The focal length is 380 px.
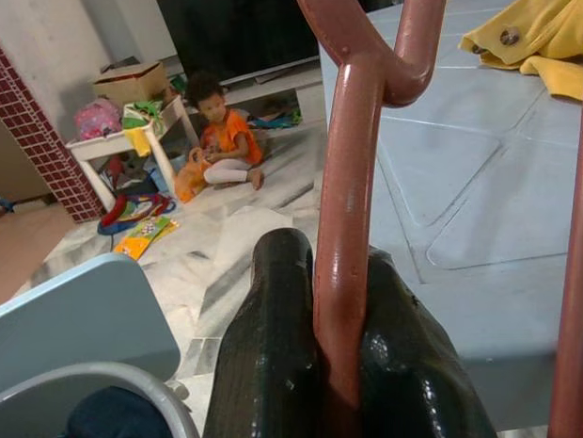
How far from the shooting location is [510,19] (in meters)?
0.272

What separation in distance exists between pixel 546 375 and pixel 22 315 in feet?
1.467

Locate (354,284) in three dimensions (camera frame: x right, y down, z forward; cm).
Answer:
(1.0, 1.1, 6.2)

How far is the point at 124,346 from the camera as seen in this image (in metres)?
0.451

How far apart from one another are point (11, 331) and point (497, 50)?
0.510 metres

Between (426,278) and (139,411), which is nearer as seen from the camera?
(426,278)

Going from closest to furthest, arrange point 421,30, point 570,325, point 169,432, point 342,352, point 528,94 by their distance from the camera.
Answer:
point 342,352
point 421,30
point 570,325
point 528,94
point 169,432

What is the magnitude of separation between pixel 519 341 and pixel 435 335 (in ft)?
0.210

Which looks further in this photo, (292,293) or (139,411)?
(139,411)

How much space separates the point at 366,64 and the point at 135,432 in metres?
0.350

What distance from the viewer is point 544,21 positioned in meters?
0.252

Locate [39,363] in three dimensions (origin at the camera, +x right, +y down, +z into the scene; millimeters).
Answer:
(-265, 152, 403)

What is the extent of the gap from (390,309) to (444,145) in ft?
0.611

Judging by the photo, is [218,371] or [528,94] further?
[528,94]

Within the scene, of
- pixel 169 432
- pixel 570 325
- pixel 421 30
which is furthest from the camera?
pixel 169 432

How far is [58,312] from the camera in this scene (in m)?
0.406

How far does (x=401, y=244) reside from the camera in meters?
0.159

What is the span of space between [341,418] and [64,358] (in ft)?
1.487

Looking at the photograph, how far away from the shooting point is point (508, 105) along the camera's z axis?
251mm

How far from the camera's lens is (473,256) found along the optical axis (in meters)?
0.143

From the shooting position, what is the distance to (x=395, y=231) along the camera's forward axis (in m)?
0.167

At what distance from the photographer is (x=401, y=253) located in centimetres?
15.3

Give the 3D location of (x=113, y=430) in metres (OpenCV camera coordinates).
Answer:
(-0.150, 0.179, 0.322)
